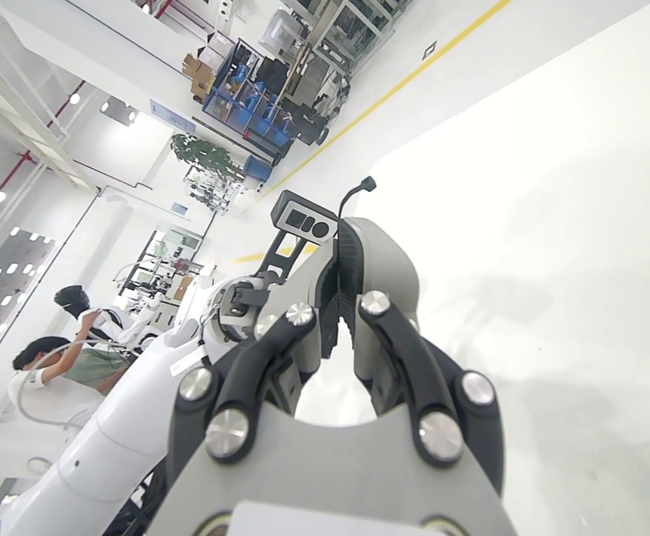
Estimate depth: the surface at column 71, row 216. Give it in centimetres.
594.2

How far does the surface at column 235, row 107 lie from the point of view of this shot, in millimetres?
4276

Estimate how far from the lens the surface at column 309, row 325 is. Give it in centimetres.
8.6

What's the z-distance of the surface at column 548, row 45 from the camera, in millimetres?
1116

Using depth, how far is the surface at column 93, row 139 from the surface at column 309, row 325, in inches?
309.8

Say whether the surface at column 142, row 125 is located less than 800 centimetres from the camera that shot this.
Yes.

